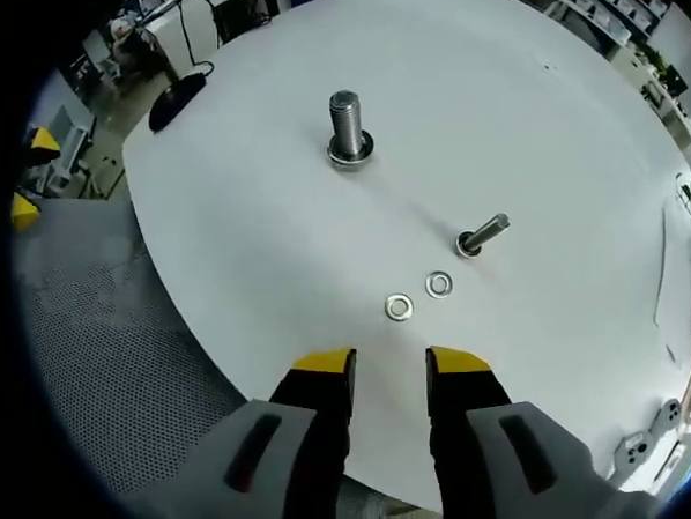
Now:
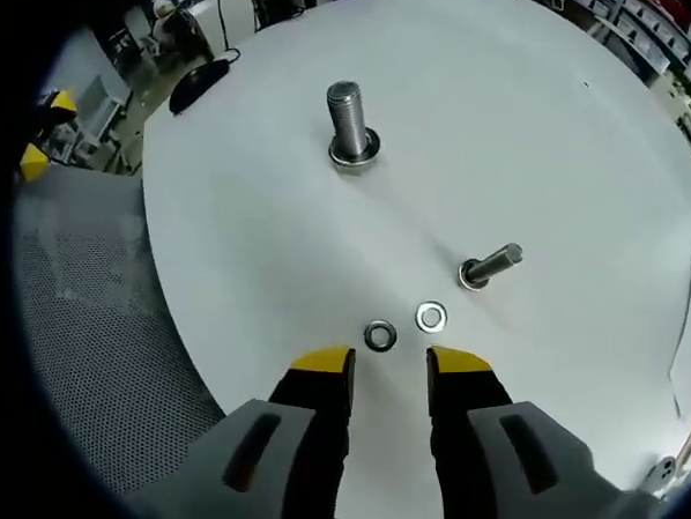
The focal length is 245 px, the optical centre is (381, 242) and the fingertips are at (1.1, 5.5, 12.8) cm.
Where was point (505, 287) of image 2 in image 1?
[495, 252]
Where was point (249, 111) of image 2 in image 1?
[235, 122]
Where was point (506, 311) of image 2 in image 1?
[499, 272]
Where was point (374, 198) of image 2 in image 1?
[372, 189]
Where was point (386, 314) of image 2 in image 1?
[399, 289]
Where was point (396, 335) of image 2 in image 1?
[411, 305]
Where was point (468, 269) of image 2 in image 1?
[464, 241]
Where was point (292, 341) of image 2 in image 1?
[304, 331]
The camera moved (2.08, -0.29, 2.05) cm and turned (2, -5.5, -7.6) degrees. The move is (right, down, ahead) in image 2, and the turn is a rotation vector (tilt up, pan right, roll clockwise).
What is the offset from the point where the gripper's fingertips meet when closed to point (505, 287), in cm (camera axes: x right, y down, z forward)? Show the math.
Same point in image 1: (495, 252)
Lens distortion: too large to triangulate
Estimated depth ≈ 14.3 cm
Right of the camera ≈ 8.1 cm
Down from the camera ≈ 2.9 cm
Offset = (right, down, depth) - fingertips = (8.1, 2.9, 14.3) - (1.1, 5.5, 12.8) = (7.0, -2.6, 1.5) cm
Between the fingers? no
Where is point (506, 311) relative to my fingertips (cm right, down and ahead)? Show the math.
Same point in image 1: (499, 272)
Lens distortion: too large to triangulate
Estimated depth ≈ 13.8 cm
Right of the camera ≈ 8.0 cm
Down from the camera ≈ 4.5 cm
Offset = (right, down, depth) - fingertips = (8.0, 4.5, 13.8) - (1.1, 5.5, 12.8) = (6.9, -1.0, 1.0) cm
Between the fingers? no
